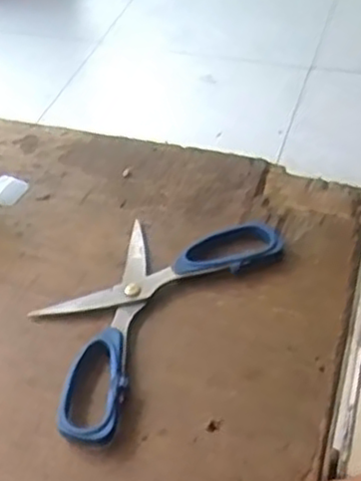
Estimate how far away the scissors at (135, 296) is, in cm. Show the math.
Edge pixels: (263, 223), (64, 437)
Actual span parallel to the image plane ≈ 19.6 cm
Span in the image = √((263 - 64)² + (437 - 223)²) = 292 px
Focal length ≈ 710 px
Distance = focal length · actual span / span in the image = 710 · 19.6 / 292 = 47.7 cm
